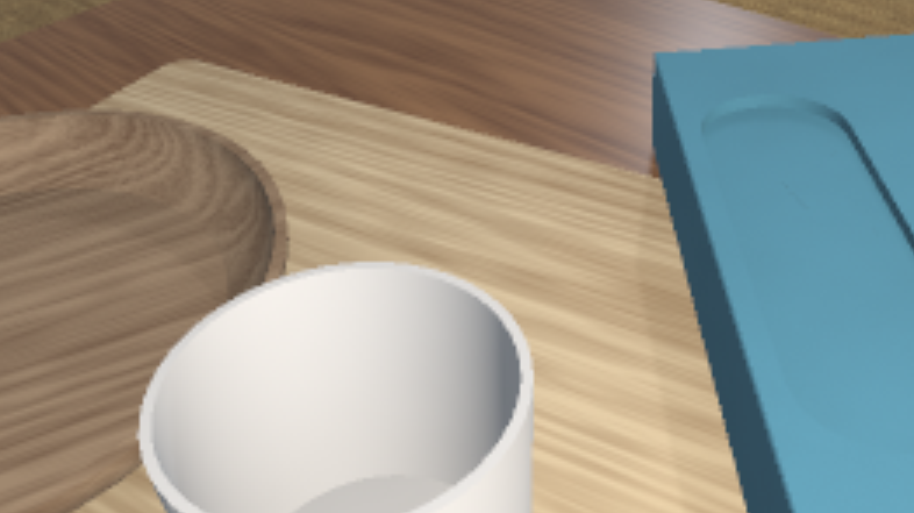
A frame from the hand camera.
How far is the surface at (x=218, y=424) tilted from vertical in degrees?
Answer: 4
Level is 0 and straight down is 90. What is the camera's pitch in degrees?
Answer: 37
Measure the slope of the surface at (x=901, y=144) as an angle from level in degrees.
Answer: 0
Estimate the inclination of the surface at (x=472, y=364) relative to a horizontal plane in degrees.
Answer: 86
